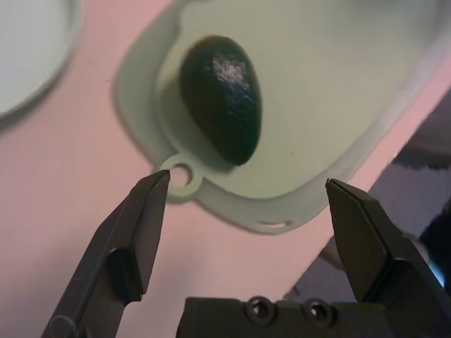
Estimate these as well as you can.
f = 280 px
Prompt: Width of the avocado at pixel 220,88 please.
Response: Around 2.2 inches across.

